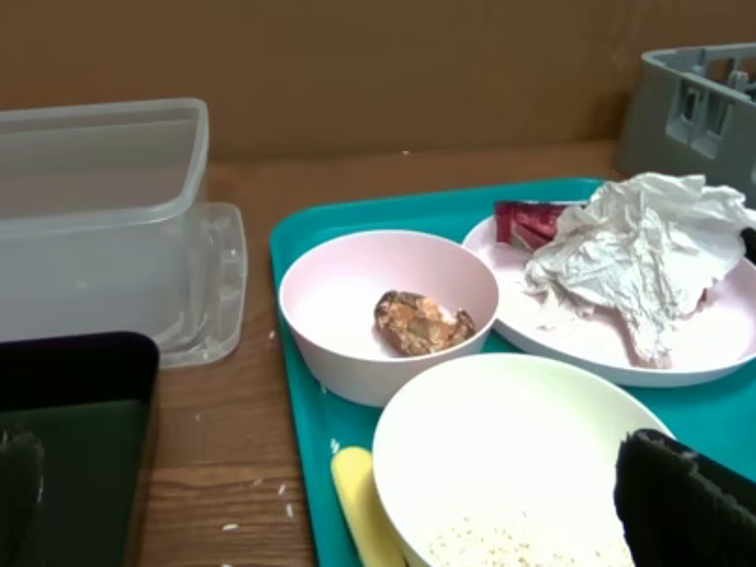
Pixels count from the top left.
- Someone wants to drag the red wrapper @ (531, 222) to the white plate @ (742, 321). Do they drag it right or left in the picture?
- right
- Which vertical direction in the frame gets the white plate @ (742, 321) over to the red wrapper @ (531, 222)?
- up
